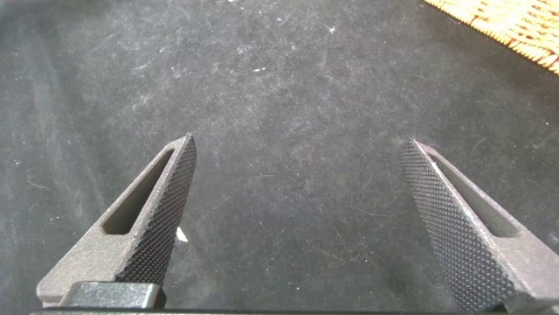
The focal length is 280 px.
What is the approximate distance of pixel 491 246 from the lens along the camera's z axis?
78 millimetres

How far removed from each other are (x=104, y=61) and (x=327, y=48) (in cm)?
23.3

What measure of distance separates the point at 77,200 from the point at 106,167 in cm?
3.6

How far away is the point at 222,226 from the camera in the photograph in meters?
0.206

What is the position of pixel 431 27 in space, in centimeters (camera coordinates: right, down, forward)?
(12.6, -10.9, 23.2)

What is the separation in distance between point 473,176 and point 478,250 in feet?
0.406

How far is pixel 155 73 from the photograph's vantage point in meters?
0.277

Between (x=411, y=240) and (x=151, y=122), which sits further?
(x=151, y=122)

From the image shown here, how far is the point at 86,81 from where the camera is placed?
0.292 metres

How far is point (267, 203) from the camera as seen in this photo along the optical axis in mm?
205

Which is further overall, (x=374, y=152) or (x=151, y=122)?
(x=151, y=122)

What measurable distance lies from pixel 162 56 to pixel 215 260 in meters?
0.206

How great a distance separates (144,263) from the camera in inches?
3.25

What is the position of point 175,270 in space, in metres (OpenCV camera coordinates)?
(-0.072, 0.078, 0.200)

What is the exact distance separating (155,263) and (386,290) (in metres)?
0.138

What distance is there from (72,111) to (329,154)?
257mm

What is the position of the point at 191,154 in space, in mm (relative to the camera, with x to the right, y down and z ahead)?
(-39, -3, 128)

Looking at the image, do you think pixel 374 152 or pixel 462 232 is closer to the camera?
pixel 462 232

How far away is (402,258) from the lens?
0.570ft

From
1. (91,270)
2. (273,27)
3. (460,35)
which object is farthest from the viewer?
(273,27)

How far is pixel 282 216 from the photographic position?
0.654 ft

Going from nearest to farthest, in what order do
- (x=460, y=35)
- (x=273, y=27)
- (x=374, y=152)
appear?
1. (x=374, y=152)
2. (x=460, y=35)
3. (x=273, y=27)

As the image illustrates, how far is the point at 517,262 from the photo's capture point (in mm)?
73
